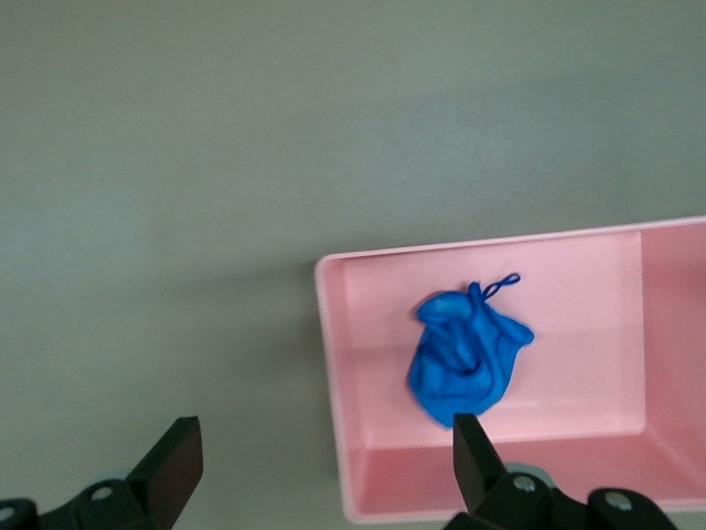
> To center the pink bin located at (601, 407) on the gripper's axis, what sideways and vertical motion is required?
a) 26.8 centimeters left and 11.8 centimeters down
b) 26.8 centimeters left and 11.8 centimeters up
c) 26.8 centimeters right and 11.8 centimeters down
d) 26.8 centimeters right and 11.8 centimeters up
c
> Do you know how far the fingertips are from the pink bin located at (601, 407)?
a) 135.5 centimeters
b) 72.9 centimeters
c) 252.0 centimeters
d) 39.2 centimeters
d
